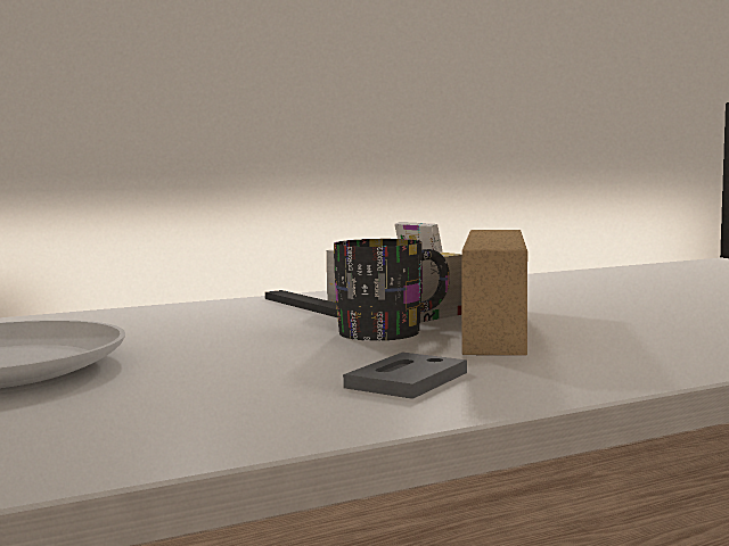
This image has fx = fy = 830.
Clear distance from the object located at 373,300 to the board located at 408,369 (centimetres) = 9
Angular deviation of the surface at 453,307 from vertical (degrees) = 0
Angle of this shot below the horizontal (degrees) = 7
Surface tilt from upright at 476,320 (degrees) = 0
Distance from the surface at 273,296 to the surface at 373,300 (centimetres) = 25
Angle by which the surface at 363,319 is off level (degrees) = 86
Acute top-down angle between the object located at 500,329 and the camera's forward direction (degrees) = 9
